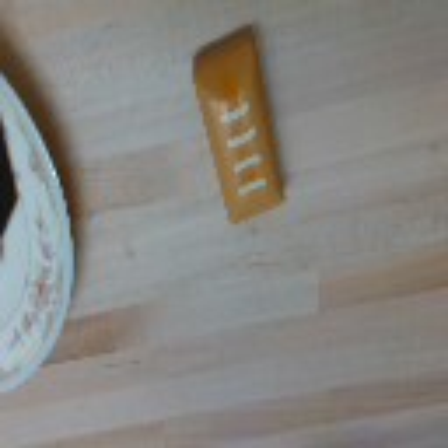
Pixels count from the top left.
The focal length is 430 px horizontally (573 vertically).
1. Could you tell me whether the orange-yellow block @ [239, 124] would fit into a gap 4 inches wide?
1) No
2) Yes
2
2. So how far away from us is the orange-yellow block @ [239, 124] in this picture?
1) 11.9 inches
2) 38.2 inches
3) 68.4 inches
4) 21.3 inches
1
